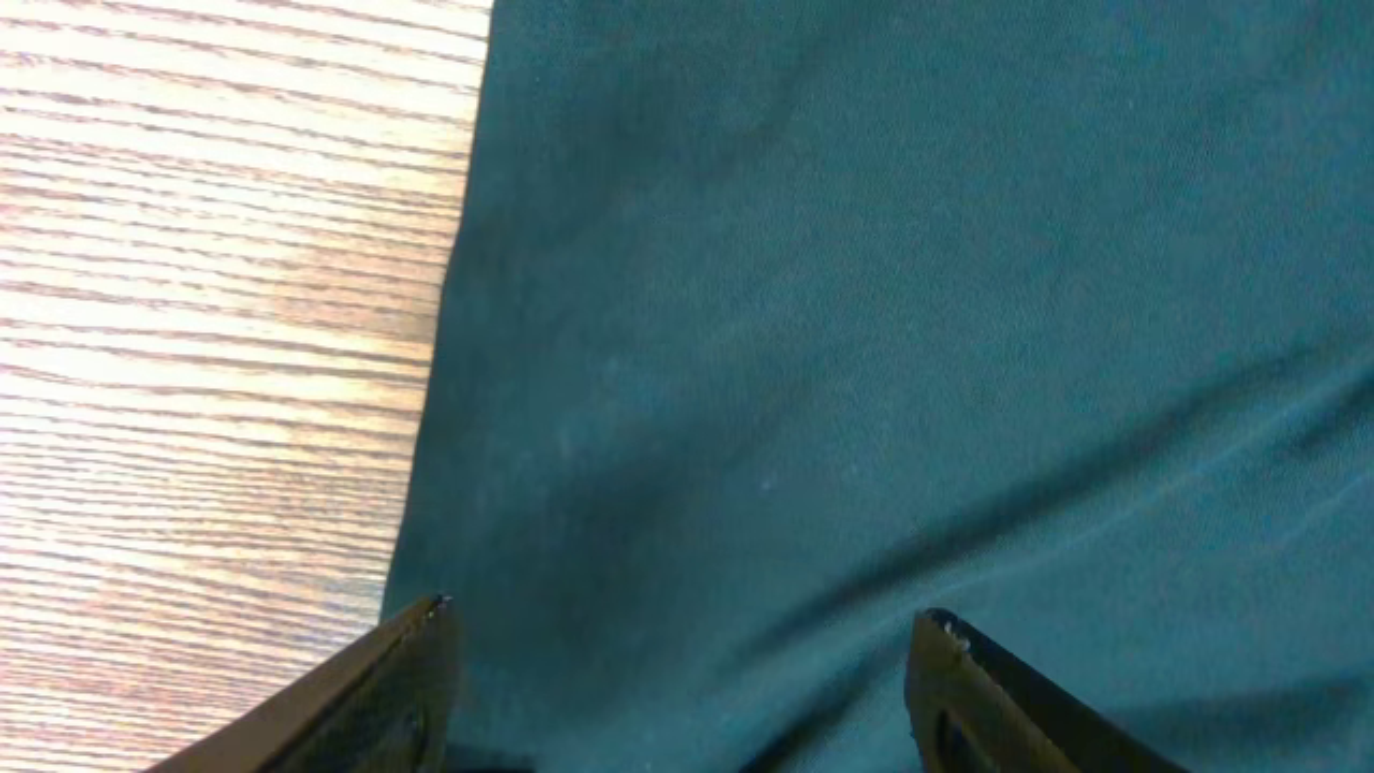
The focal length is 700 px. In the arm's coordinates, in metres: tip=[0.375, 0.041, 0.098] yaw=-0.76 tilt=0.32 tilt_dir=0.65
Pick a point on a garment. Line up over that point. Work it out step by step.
Garment: pixel (904, 351)
Going straight down, the gripper lands at: (665, 454)
Error right in the picture ~ 0.067 m
Error up in the picture ~ 0.031 m
Picture right, in the arm's axes = (cos(yaw), sin(yaw)) = (cos(-0.76), sin(-0.76)) = (0.725, -0.689)
Picture up, in the arm's axes = (-sin(yaw), cos(yaw)) = (0.689, 0.725)
Move = error right * picture right + error up * picture up = 0.067 * (0.725, -0.689) + 0.031 * (0.689, 0.725) = (0.070, -0.024) m
Goal = tip + move = (0.375, 0.041) + (0.070, -0.024) = (0.445, 0.017) m
Length of the move = sqrt(0.070**2 + (-0.024)**2) = 0.074 m
Lined up to begin with (within 0.02 m)? 0.074 >= 0.02, so no
